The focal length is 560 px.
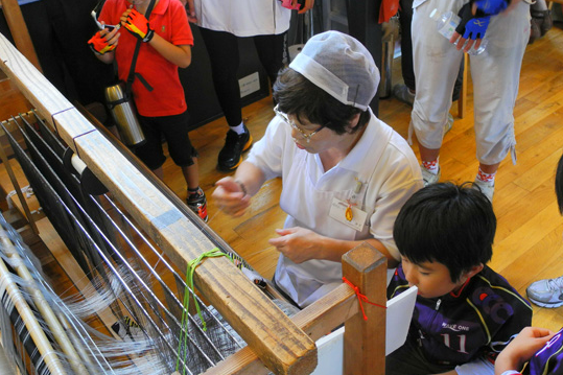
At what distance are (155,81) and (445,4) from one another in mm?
1092

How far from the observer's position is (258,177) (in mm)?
1575

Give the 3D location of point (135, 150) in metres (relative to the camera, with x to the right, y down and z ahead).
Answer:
(-0.60, -0.15, 2.29)

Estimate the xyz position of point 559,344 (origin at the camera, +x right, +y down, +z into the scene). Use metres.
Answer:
(0.43, 0.24, 0.86)

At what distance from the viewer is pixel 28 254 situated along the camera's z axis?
1.38 m

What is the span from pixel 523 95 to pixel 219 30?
1739 mm

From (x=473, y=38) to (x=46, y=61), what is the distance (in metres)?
1.73

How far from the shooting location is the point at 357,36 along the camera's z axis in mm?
2373

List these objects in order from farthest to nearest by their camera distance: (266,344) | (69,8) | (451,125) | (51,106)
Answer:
(451,125) > (69,8) > (51,106) > (266,344)

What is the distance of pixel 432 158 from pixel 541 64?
1.45 m

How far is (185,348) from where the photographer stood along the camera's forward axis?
939mm

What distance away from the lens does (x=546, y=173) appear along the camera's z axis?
2.50 metres

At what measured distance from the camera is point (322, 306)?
72 cm

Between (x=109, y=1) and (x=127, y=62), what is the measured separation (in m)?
0.24

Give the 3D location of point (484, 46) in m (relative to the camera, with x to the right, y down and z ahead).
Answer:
(0.71, -0.49, 1.94)

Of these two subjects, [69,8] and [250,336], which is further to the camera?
[69,8]

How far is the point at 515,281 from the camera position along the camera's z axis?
2016mm

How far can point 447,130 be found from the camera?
283 centimetres

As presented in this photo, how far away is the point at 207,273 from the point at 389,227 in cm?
72

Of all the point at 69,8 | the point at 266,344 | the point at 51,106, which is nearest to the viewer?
the point at 266,344

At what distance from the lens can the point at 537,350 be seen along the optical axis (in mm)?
956

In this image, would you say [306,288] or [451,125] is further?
[451,125]

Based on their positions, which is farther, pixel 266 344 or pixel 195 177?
pixel 195 177
